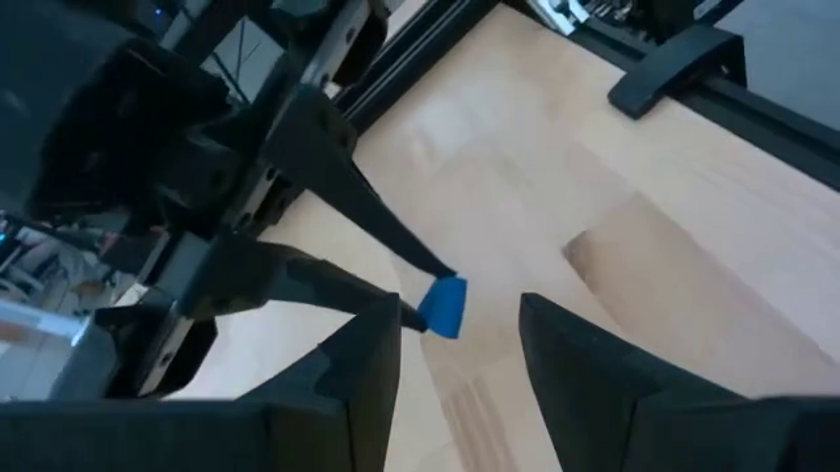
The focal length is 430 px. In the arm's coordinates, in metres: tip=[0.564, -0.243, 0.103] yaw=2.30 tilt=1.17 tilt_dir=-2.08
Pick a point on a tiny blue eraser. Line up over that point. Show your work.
Tiny blue eraser: at (444, 300)
Where the gripper would land: (598, 413)
Offset right in the image ≈ -0.016 m
Offset up in the image ≈ 0.017 m
Image right, in the arm's axes = (cos(yaw), sin(yaw)) = (cos(2.30), sin(2.30)) = (-0.666, 0.746)
Image up, in the arm's axes = (-sin(yaw), cos(yaw)) = (-0.746, -0.666)
Move = offset right · image right + offset up · image up = -0.016 · (-0.666, 0.746) + 0.017 · (-0.746, -0.666) = (-0.002, -0.023) m
New position = tip + move = (0.564, -0.243) + (-0.002, -0.023) = (0.562, -0.266) m
Distance to move = √((-0.002)² + (-0.023)²) = 0.023 m
Lined up before moving (within 0.02 m)? 0.023 ≥ 0.02, so no
